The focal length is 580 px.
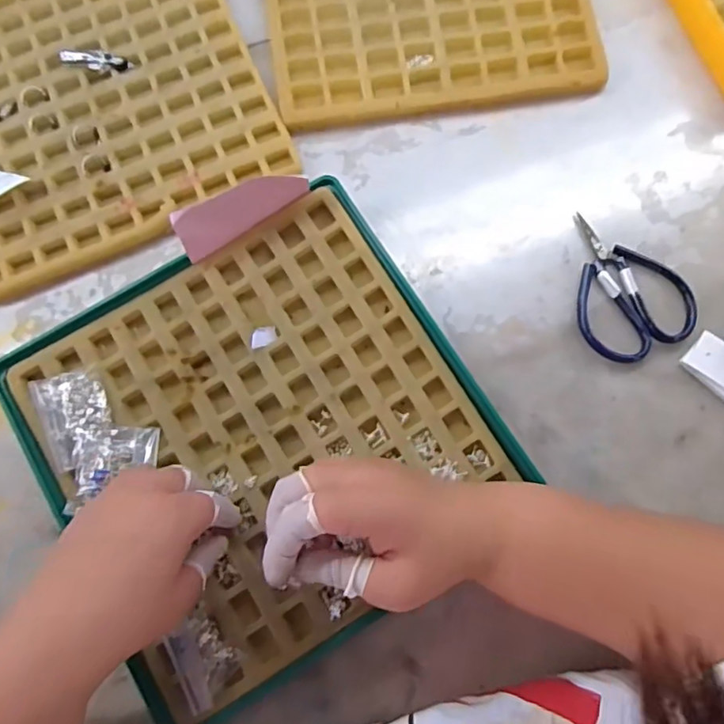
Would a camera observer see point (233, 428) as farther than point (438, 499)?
Yes

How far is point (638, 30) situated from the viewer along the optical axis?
483mm

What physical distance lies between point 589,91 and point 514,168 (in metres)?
0.090

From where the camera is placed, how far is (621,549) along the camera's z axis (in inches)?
12.49

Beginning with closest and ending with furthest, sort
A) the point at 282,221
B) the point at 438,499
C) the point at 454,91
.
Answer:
the point at 438,499 < the point at 282,221 < the point at 454,91

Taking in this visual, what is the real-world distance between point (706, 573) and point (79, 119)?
0.534 m

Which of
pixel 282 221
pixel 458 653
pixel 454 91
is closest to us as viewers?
pixel 458 653

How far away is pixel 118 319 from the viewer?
0.406m

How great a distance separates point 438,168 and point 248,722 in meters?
0.415

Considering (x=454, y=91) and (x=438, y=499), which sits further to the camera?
(x=454, y=91)

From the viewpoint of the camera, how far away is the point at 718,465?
389mm

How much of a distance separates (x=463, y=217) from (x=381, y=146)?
0.088 meters

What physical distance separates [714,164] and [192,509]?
457mm

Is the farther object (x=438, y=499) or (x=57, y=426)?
(x=57, y=426)

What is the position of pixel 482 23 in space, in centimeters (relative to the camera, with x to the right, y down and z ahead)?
(9.8, -27.3, 47.6)

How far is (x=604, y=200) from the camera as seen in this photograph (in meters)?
0.445

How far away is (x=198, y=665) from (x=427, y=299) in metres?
0.283

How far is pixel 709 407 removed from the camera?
39.8cm

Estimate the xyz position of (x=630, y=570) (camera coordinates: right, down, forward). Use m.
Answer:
(0.149, 0.116, 0.313)

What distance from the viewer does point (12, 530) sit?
395 millimetres

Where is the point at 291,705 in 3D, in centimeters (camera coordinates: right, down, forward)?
(-4.5, 21.9, 36.3)

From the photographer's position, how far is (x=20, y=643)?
263 mm

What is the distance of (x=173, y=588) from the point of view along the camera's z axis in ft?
0.957
